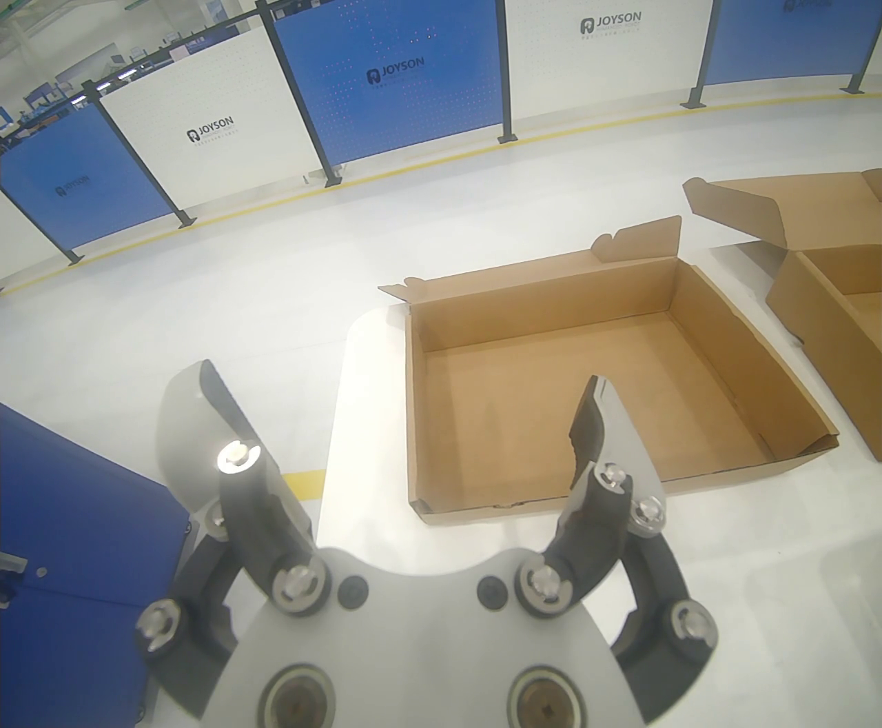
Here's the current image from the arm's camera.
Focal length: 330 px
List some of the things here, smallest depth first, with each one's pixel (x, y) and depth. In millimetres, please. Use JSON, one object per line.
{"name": "open cardboard box", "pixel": [501, 362], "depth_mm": 390}
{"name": "white partition panel", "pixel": [563, 54], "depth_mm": 2133}
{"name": "blue partition panel", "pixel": [372, 76], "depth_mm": 2217}
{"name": "white partition panel", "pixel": [223, 119], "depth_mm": 2356}

